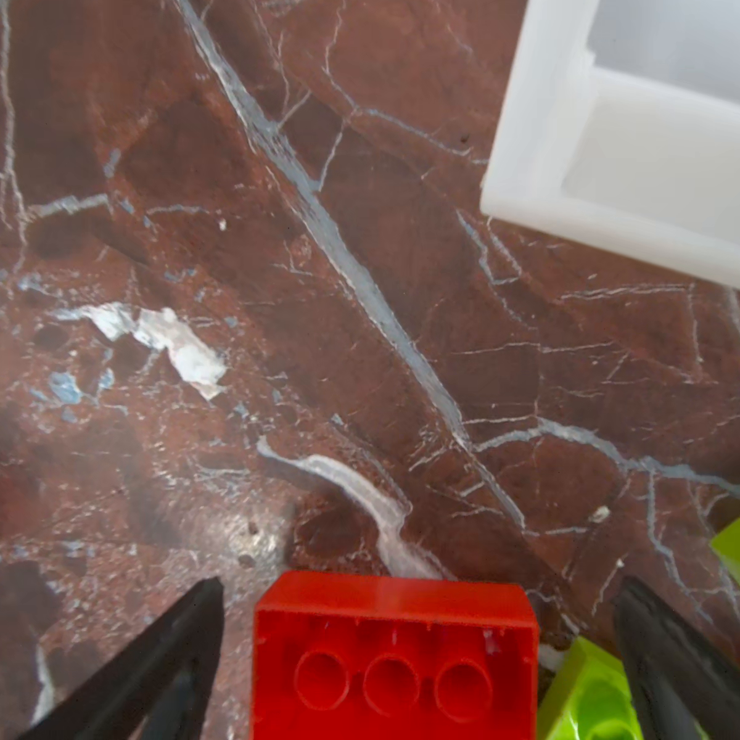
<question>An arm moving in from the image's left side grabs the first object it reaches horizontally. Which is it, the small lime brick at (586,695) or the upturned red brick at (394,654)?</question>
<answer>The upturned red brick</answer>
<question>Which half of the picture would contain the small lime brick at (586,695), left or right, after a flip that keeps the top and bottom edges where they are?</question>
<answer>Left</answer>
